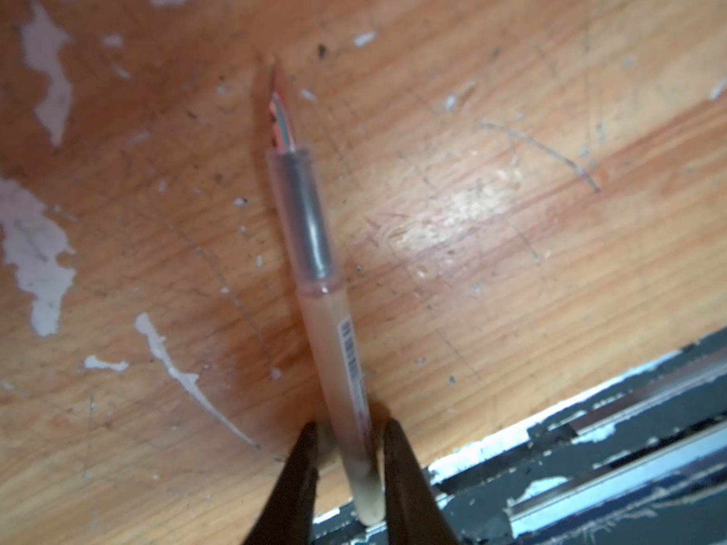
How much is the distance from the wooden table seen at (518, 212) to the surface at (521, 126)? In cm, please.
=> About 1.9 cm.
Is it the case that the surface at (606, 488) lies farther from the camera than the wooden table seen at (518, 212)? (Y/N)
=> Y.
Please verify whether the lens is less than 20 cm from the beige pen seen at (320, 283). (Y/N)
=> Y.
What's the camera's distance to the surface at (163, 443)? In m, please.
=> About 0.091 m.
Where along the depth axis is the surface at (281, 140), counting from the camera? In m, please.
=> About 0.063 m.
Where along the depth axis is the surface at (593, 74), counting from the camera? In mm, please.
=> About 71 mm.
